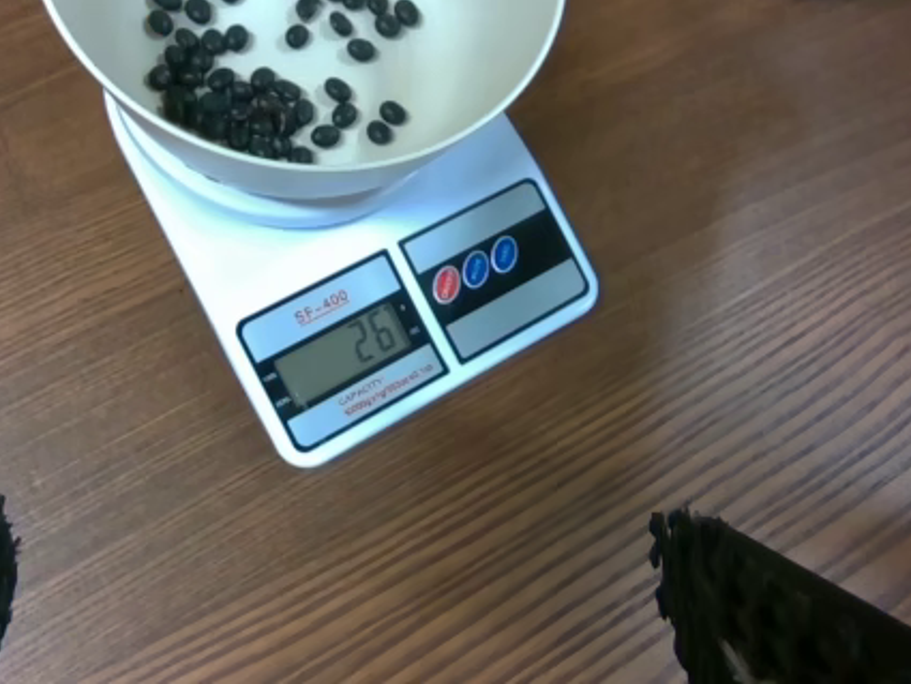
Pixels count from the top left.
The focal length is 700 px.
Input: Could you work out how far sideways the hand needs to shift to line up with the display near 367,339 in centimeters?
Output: 0.6 cm to the right
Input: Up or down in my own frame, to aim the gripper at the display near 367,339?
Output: down
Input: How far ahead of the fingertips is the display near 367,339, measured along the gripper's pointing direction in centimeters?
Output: roughly 16.7 cm
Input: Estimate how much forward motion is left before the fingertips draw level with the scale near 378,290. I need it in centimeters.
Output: roughly 17.9 cm
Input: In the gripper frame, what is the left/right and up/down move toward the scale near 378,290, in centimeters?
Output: 1.0 cm to the right, 4.6 cm down
